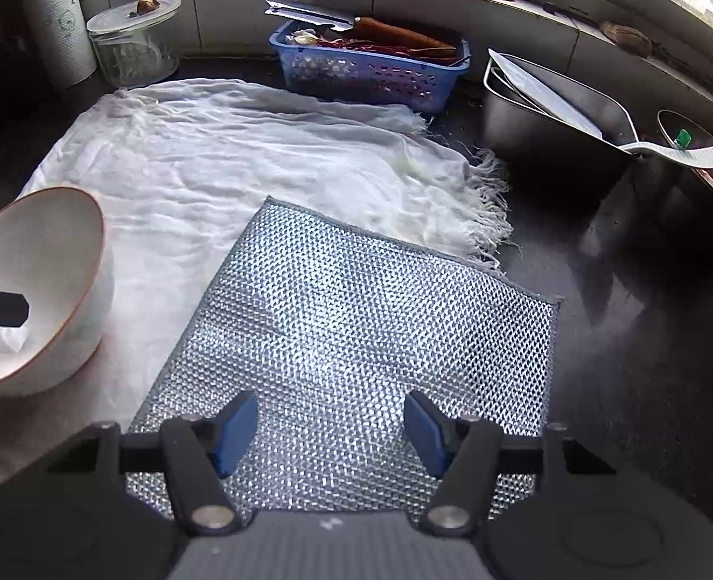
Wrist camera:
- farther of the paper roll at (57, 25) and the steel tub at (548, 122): the paper roll
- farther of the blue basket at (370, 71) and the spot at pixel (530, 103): the blue basket at (370, 71)
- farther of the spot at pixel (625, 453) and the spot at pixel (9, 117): the spot at pixel (9, 117)
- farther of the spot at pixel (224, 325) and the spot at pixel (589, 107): the spot at pixel (589, 107)
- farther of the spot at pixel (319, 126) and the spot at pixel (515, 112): the spot at pixel (319, 126)
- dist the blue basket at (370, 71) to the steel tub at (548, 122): 14.2 centimetres
